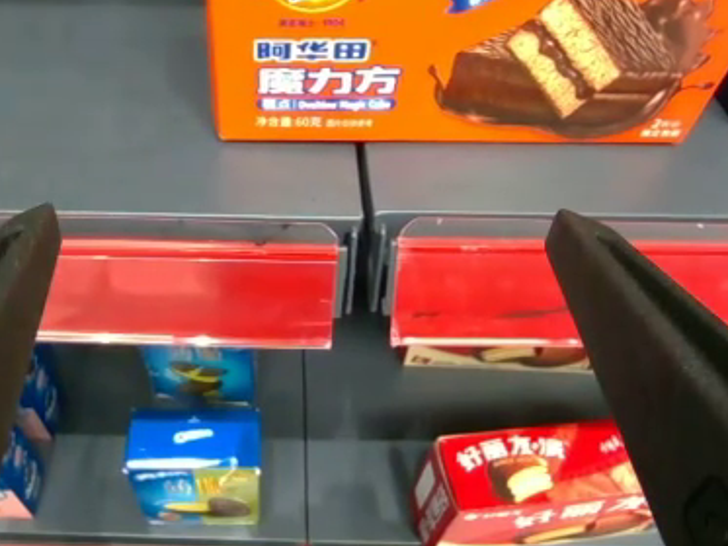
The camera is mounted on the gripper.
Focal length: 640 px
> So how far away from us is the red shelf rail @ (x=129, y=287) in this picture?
The red shelf rail @ (x=129, y=287) sits about 20.6 cm away.
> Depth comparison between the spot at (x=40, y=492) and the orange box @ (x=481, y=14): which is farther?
The spot at (x=40, y=492) is the farther one.
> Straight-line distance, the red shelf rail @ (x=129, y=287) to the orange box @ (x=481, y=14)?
~14.2 cm
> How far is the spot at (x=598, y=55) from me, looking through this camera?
Estimated at 21.9 cm.
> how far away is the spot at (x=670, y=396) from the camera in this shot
9.6 cm from the camera.
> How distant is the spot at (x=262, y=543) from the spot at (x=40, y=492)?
20.1 cm or so.
